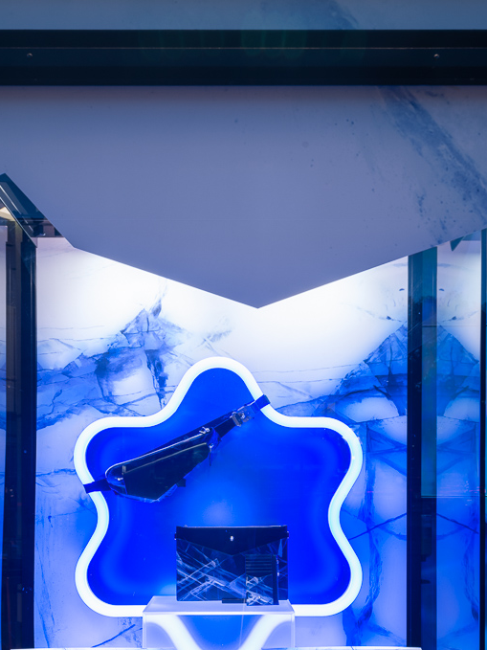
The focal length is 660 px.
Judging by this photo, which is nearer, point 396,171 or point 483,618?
point 483,618

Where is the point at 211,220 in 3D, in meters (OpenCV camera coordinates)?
(-0.10, -0.34, 2.16)

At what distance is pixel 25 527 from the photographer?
225 cm

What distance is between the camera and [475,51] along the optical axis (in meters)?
2.40

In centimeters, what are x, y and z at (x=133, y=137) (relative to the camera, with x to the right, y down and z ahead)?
(-41, -69, 243)

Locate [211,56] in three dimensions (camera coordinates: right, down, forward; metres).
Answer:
(-0.11, -0.95, 2.37)

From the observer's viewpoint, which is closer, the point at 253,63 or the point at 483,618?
the point at 483,618

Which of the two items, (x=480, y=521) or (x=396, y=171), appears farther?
(x=396, y=171)

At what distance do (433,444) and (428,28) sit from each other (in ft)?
4.91

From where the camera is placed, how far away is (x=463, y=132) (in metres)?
2.47

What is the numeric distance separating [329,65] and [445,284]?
2.95ft

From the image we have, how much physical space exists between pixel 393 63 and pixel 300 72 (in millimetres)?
329

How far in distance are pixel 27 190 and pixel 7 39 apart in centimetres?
52

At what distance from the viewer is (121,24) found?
7.97 feet

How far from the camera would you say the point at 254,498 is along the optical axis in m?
2.28

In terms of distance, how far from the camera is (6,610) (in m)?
2.13

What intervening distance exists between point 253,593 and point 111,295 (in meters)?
1.13

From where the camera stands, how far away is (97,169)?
2.42 metres

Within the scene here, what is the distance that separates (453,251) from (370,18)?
95 cm

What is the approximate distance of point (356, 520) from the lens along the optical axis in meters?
2.30

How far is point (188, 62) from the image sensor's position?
237 centimetres
